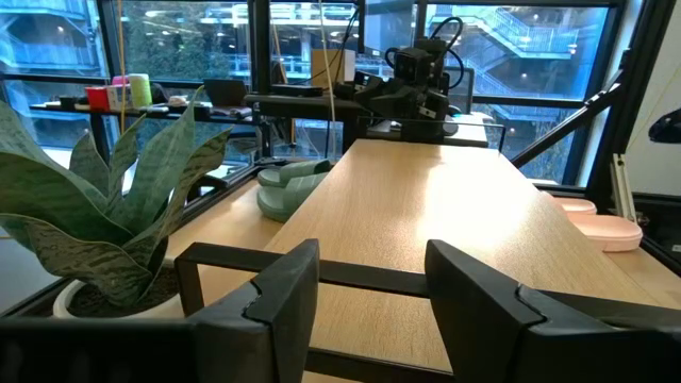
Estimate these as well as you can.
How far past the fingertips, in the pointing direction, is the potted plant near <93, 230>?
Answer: I'd say 10.2 cm.
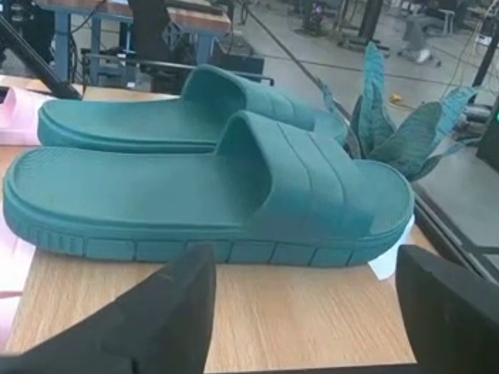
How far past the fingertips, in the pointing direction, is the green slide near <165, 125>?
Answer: I'd say 24.6 cm.
